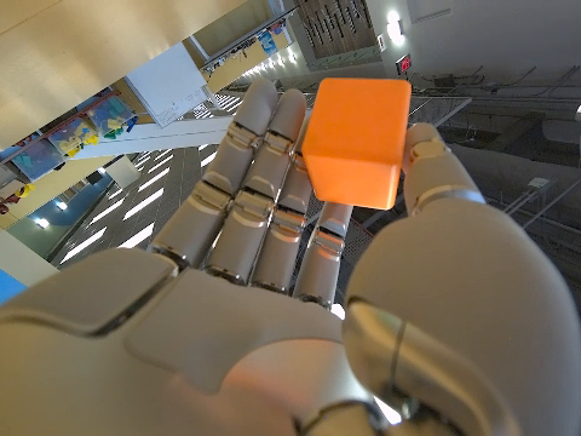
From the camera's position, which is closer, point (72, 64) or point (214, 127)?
point (72, 64)

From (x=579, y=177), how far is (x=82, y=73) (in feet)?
10.587

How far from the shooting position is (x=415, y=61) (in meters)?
4.858

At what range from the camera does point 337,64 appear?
22.903ft

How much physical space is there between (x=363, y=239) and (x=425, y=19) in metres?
3.866

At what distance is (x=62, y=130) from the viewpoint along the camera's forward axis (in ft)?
12.976

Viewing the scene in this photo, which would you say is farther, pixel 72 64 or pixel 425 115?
pixel 425 115

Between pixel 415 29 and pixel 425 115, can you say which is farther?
pixel 415 29

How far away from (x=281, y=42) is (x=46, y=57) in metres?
5.096

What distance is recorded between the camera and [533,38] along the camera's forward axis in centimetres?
322.5

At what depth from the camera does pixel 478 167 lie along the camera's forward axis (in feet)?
9.385

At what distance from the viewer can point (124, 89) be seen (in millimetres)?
4351

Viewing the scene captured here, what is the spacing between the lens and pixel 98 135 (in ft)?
13.513

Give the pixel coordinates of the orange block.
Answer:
(355,141)

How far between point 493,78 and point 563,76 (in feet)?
2.948

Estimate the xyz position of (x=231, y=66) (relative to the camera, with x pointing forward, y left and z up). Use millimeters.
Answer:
(4841, 998, 2444)

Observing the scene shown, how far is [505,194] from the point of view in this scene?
8.871 ft

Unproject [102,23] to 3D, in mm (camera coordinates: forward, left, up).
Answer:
(535, 344, 331)
